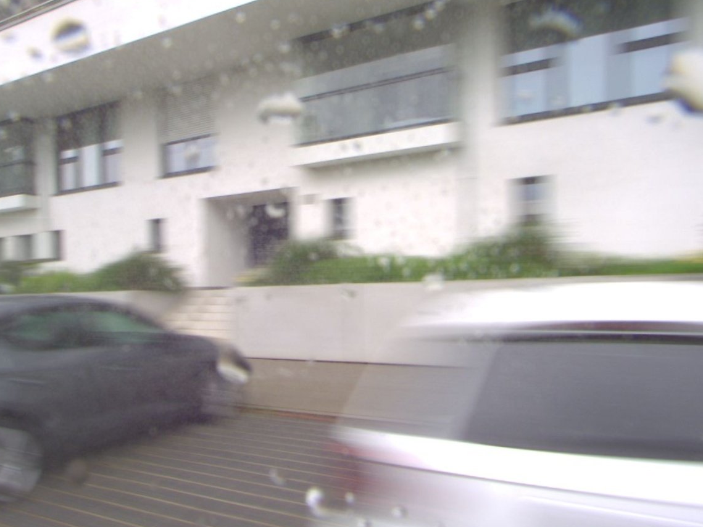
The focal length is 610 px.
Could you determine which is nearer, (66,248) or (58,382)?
(58,382)

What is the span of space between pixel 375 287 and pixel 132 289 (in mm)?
5826

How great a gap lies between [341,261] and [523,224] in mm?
3162

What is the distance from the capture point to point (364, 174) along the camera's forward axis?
13.1 meters

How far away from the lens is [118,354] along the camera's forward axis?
16.6 feet

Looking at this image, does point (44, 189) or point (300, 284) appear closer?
point (300, 284)

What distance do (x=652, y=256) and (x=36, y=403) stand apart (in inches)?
387

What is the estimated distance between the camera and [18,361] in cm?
424

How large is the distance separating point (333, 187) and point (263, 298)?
342 cm

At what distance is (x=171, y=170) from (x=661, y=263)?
1164 centimetres

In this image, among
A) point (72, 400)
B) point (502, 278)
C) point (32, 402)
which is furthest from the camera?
point (502, 278)

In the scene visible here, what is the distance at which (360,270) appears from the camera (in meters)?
10.7

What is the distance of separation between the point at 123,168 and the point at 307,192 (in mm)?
5954

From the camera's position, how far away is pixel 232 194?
48.9ft

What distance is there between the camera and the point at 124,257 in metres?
16.3

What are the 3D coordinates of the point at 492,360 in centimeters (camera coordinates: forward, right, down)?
(209, 47, 32)

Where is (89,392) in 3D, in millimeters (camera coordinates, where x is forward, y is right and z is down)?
(4733, -2147, 1010)

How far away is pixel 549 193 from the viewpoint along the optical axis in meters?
11.5

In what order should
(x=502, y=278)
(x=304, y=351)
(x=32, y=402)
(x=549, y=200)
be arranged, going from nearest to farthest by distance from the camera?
(x=32, y=402) → (x=502, y=278) → (x=304, y=351) → (x=549, y=200)

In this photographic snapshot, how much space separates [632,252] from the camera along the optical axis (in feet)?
35.8

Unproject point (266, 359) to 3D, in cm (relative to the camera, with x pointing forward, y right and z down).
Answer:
(1088, -155, 169)

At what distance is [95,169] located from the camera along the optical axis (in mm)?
17235

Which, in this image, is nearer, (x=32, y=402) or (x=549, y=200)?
(x=32, y=402)
